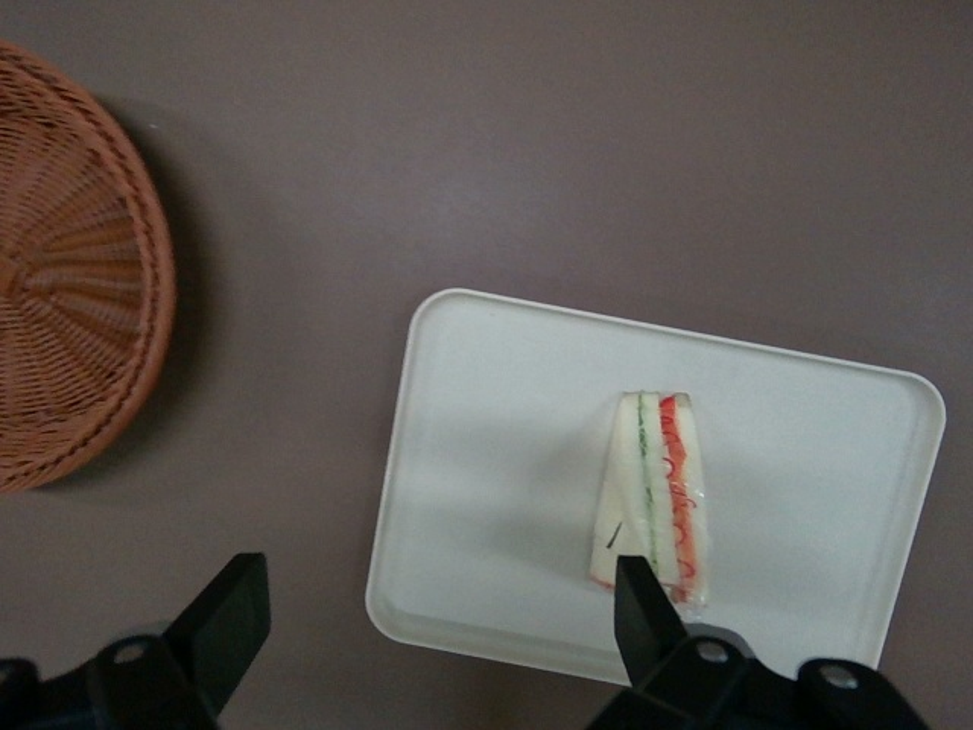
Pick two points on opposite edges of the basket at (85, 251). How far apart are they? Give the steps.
Actual size ≈ 22.7 cm
Opposite edges: (87, 93), (87, 460)
Size in pixels = 460 - 93 = 367 px
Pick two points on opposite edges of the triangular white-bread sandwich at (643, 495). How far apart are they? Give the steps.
Actual size ≈ 7.0 cm
Opposite edges: (601, 492), (703, 501)
Size in pixels = √((703 - 601)² + (501 - 492)²) = 102 px
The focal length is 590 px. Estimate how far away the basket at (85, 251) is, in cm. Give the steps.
Depth = focal length · actual size / size in pixels = 590 · 22.7 / 367 = 36.5 cm
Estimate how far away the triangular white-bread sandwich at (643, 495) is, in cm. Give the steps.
Depth = focal length · actual size / size in pixels = 590 · 7.0 / 102 = 40.5 cm
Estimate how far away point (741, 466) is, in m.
0.420
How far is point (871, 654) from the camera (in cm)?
42.9
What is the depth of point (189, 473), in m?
0.435
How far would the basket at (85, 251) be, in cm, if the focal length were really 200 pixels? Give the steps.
Depth = focal length · actual size / size in pixels = 200 · 22.7 / 367 = 12.4 cm
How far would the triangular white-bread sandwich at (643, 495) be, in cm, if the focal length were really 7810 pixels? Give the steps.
Depth = focal length · actual size / size in pixels = 7810 · 7.0 / 102 = 536.0 cm
